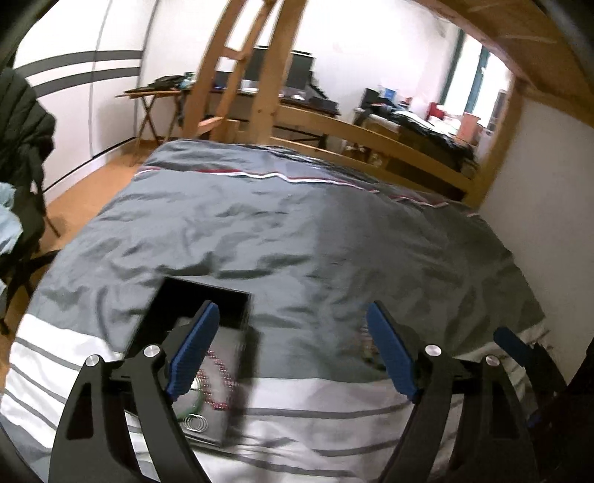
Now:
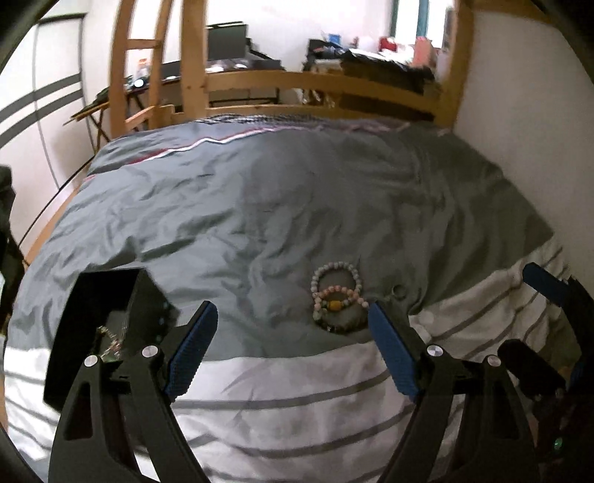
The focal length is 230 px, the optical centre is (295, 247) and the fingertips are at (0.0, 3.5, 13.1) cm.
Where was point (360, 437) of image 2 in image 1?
[387, 445]
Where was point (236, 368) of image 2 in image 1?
[313, 386]
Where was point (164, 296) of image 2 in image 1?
[248, 317]
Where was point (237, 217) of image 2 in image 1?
[313, 263]
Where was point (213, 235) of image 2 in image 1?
[291, 273]
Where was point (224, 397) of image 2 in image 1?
[304, 407]
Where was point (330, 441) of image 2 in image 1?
[369, 445]
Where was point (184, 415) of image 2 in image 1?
[260, 421]
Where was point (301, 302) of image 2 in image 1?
[356, 343]
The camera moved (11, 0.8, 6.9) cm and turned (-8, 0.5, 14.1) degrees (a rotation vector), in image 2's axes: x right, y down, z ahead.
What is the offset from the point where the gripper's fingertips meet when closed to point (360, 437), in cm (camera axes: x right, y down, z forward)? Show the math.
Same point in image 1: (387, 445)
Lens distortion: too large to triangulate
Depth ≈ 15.5 cm
Right of the camera ≈ 6.2 cm
Down from the camera ≈ 17.9 cm
Offset = (right, down, depth) - fingertips = (6.2, 17.9, 15.5) - (0.0, 3.5, 13.1) = (6.2, 14.4, 2.4) cm
Would closing now pinch that exact spot? no
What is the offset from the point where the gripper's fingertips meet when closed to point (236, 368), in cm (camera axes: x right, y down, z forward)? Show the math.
Same point in image 1: (313, 386)
Lens distortion: too large to triangulate
Depth ≈ 19.0 cm
Right of the camera ≈ -5.5 cm
Down from the camera ≈ 11.3 cm
Offset = (right, down, depth) - fingertips = (-5.5, 11.3, 19.0) - (0.0, 3.5, 13.1) = (-5.5, 7.8, 5.9) cm
Would closing now pinch that exact spot? no
